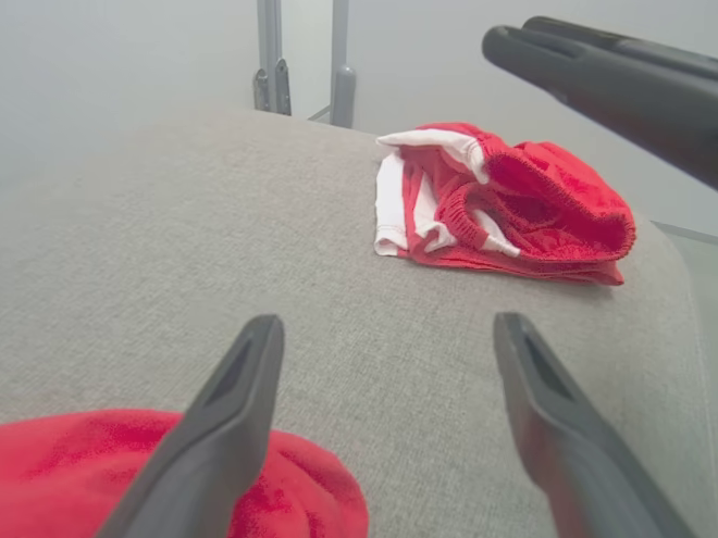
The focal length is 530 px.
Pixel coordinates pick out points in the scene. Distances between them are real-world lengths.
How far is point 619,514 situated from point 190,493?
5.3 centimetres

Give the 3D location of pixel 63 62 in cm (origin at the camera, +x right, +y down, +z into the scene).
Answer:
(-36.3, -25.5, 68.8)

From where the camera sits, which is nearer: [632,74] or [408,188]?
[632,74]

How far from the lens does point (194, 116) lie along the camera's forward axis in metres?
0.510

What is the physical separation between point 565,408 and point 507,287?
9.60 inches

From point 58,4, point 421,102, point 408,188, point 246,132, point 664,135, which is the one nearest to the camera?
point 664,135

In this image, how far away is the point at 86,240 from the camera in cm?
32.9

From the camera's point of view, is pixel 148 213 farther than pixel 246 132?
No

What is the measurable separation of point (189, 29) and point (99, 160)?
0.517 meters

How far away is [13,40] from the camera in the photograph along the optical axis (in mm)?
625

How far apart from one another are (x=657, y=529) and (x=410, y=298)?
24.1 centimetres

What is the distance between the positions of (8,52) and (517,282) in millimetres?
628

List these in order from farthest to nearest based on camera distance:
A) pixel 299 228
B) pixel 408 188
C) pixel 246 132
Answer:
pixel 246 132
pixel 408 188
pixel 299 228

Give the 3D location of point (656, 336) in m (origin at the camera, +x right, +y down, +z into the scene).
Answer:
(0.172, 0.039, 0.294)

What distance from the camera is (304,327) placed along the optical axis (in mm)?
271

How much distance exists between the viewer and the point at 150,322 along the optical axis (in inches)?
10.55

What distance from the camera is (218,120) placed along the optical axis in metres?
0.507

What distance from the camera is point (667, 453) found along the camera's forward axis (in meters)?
0.235

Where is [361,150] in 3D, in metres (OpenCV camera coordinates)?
(0.003, -0.101, 0.462)

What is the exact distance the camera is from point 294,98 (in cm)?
114.1

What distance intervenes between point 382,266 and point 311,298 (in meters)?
0.051

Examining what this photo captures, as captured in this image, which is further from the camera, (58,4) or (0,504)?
(58,4)

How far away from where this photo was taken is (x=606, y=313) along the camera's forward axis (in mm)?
305
